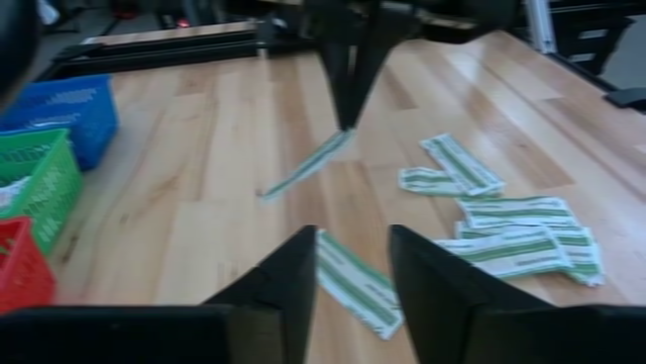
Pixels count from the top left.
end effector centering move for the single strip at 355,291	0 inches to the right and 3 inches down
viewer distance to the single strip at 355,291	9 inches
